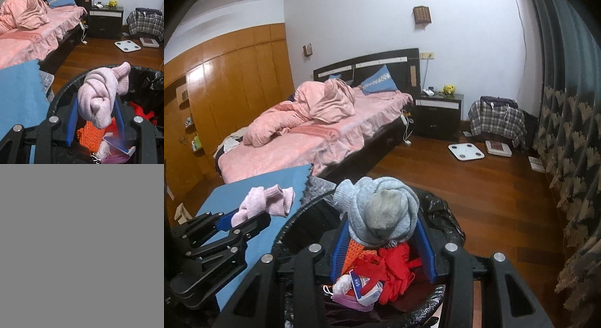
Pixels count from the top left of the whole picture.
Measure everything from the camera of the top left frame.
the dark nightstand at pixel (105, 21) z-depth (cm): 167.9
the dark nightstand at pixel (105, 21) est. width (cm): 50.5
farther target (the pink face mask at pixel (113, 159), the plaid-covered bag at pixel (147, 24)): plaid-covered bag
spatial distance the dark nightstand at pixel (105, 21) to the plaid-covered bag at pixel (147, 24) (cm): 63.4
